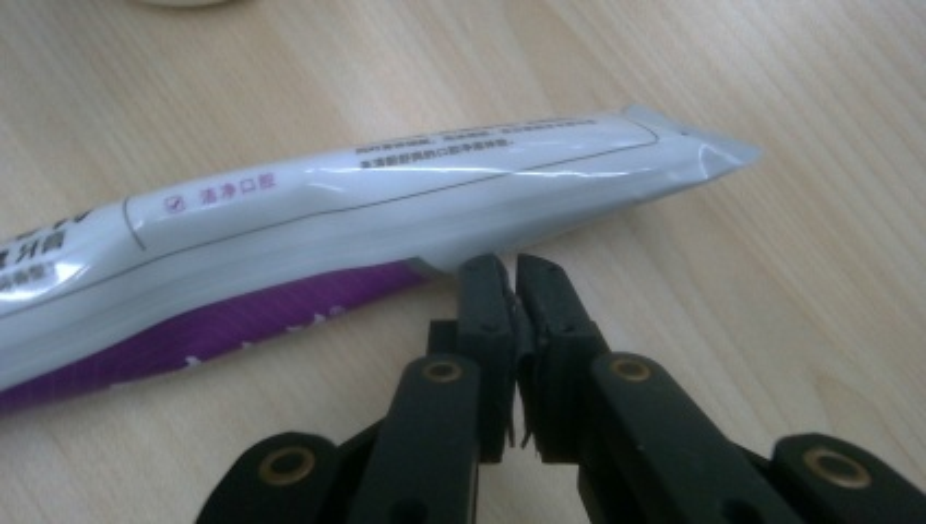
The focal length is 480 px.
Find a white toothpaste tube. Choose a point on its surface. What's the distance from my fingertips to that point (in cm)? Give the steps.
Where the fingertips would meet: at (499, 298), depth ≈ 11.2 cm
White toothpaste tube: at (219, 260), depth ≈ 10.3 cm
Ahead = object depth − fingertip depth = 10.3 − 11.2 = -0.9 cm
Right of the fingertips ≈ -6.2 cm
Down from the fingertips ≈ -0.9 cm
Distance = √(ahead² + right² + down²) = √((-0.9)² + (-6.2)² + (-0.9)²) = 6.3 cm
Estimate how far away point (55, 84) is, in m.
0.12
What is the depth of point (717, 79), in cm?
14.4
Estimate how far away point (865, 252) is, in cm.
14.3
